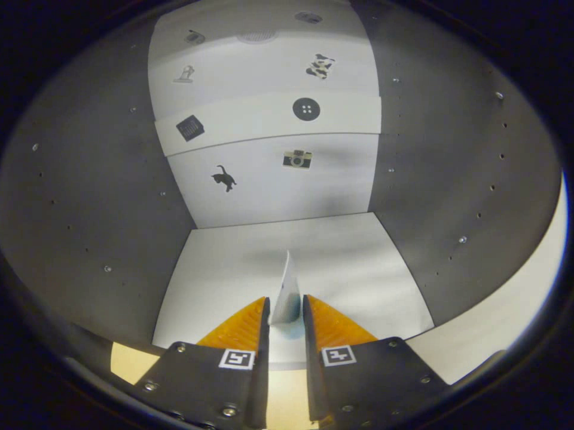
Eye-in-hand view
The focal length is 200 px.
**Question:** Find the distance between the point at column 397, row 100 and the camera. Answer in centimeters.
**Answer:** 19.2 cm

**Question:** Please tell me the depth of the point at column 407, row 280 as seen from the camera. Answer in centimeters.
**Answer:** 20.8 cm

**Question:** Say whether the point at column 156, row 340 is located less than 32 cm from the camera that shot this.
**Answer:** yes

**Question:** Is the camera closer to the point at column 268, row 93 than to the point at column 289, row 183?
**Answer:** yes

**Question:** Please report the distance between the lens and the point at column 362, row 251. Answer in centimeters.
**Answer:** 26.3 cm

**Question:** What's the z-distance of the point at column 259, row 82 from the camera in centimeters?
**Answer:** 22.0 cm

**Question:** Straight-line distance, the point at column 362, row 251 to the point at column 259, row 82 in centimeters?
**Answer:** 32.0 cm

